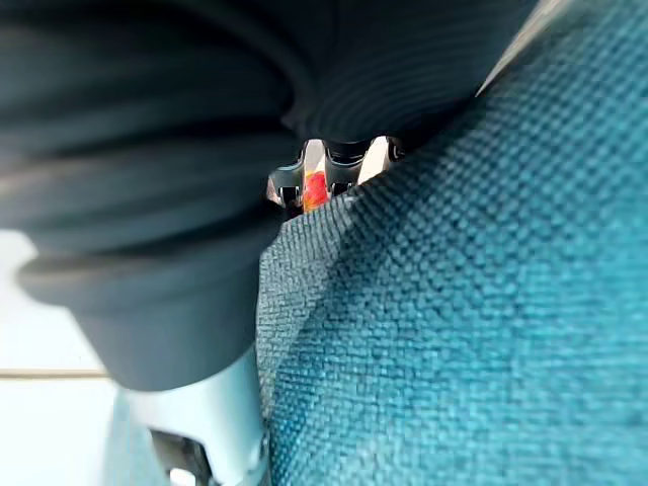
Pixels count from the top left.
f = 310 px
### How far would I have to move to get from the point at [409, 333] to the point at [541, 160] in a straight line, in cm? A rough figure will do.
5

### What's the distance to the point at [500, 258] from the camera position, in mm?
65

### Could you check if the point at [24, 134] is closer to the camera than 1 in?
No.

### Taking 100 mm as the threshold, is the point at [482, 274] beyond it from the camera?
No.

